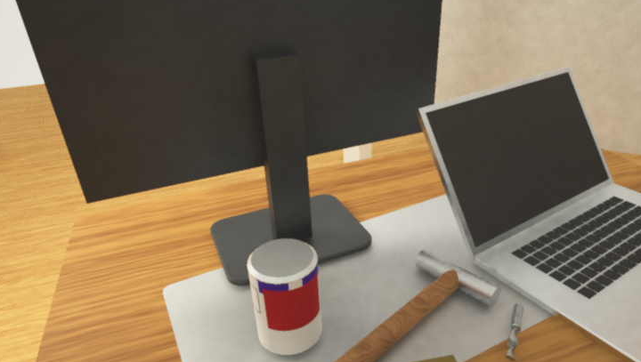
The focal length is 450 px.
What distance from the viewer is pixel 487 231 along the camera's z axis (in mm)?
625

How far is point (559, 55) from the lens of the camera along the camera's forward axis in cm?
240.0

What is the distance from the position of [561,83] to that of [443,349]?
527 mm

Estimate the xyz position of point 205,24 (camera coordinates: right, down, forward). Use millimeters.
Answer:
(-131, -179, 515)

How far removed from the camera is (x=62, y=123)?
1.646ft

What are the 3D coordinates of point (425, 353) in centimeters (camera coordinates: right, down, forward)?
(11.5, 18.9, 48.2)

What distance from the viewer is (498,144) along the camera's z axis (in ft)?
2.190

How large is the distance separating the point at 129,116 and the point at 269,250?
22.9cm

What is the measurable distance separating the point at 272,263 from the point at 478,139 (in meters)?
0.373

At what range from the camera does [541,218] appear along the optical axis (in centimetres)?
67.6

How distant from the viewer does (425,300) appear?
520 mm

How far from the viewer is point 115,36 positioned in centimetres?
48.6

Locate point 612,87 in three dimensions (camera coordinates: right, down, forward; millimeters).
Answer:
(1555, -497, 2341)

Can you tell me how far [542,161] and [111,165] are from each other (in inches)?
24.60

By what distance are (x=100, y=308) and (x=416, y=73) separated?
535 millimetres

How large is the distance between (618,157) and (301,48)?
0.703 m

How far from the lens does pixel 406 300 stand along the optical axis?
1.824 ft

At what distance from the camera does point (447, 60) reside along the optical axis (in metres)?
2.703
